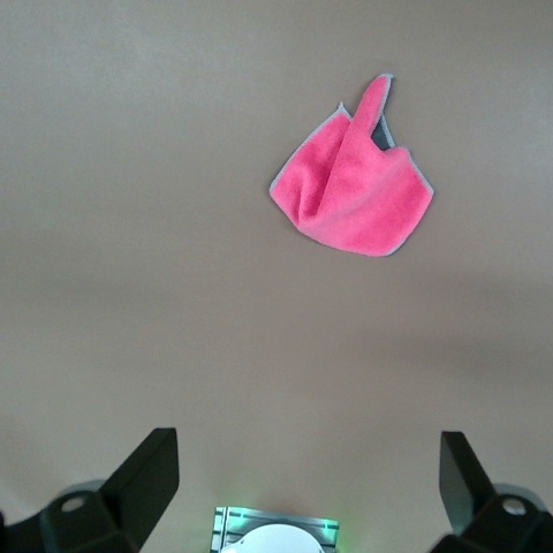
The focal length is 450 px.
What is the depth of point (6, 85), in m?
0.519
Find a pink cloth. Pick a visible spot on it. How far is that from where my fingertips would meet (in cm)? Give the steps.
Where the fingertips would meet: pixel (313, 440), depth ≈ 16.4 cm
Pink cloth: pixel (354, 195), depth ≈ 52.5 cm
Ahead = object depth - fingertip depth = 52.5 - 16.4 = 36.1 cm
Right of the fingertips ≈ 2.4 cm
Down from the fingertips ≈ -15.7 cm
Total distance = sqrt(ahead^2 + right^2 + down^2) = sqrt(36.1^2 + 2.4^2 + (-15.7)^2) = 39.4 cm
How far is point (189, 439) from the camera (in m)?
0.657
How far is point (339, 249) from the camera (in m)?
0.582
